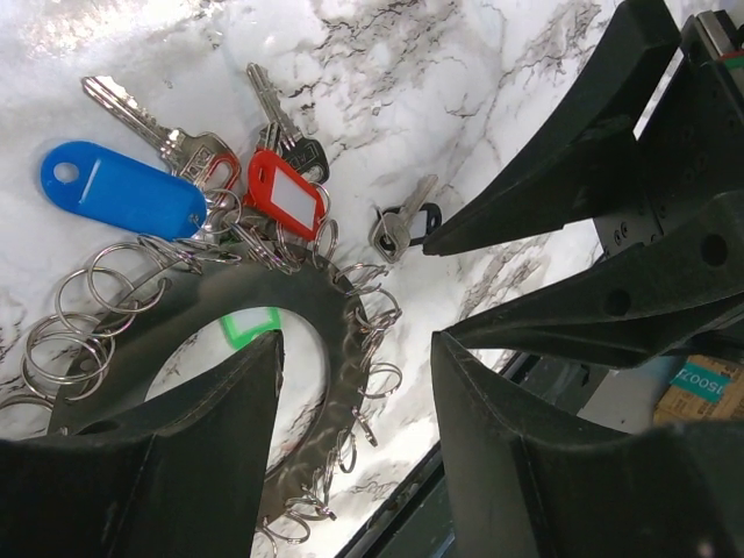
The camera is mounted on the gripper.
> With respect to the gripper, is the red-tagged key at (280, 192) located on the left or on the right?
Left.
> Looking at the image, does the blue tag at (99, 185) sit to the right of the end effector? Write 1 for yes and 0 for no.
0
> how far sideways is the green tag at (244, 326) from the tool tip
Left 1.8 inches.
